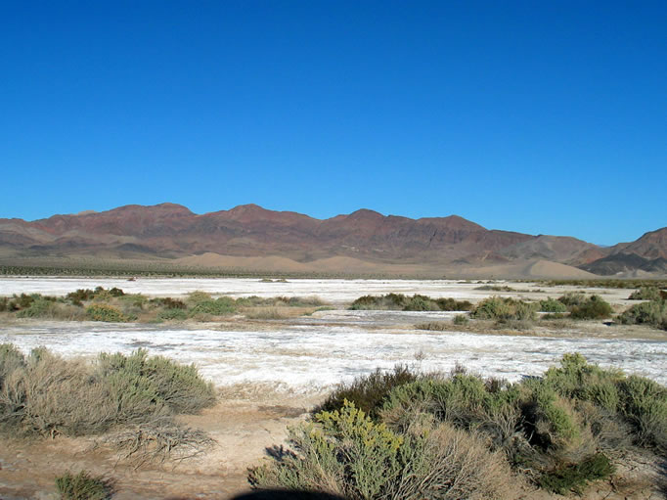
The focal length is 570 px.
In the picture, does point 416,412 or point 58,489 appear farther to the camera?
point 416,412

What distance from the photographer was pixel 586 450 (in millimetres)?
5691

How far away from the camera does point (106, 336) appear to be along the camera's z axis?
14812 mm

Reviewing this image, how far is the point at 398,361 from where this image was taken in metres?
11.6

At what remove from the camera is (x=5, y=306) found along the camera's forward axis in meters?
24.8

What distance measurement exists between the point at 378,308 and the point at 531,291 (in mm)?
31930

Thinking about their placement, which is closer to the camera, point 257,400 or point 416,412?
point 416,412

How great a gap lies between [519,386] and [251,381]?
15.1 feet

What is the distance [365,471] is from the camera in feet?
15.5

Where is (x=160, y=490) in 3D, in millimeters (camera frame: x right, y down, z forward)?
(-1649, 2299, 5453)

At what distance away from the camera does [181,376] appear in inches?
328

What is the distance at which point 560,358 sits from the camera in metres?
11.9

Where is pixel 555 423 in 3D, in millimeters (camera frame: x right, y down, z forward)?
(2209, 1726, 5691)

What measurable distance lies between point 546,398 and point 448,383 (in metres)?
1.31

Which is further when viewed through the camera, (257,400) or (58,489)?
(257,400)

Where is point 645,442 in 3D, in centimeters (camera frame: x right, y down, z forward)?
(345, 213, 630)

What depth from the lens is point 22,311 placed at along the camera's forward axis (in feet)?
69.4

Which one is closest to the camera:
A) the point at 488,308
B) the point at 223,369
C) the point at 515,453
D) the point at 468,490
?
the point at 468,490

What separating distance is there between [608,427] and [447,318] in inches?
688

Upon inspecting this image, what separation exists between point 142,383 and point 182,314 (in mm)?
14855

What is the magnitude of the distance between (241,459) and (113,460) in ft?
4.44

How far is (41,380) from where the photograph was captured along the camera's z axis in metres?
6.93

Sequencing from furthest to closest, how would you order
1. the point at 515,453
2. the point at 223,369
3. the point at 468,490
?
the point at 223,369
the point at 515,453
the point at 468,490
